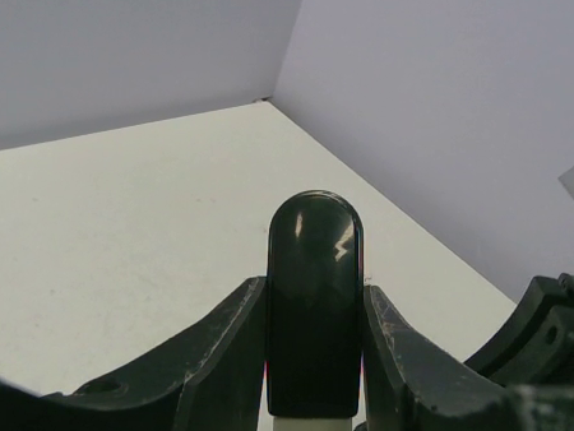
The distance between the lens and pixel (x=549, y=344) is 18.1 cm.
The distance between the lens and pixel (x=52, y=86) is 62.5 cm.
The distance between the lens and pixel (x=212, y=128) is 79.1 cm.
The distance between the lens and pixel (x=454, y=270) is 69.7 cm.
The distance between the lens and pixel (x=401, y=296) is 62.3 cm.
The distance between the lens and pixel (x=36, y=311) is 46.6 cm.
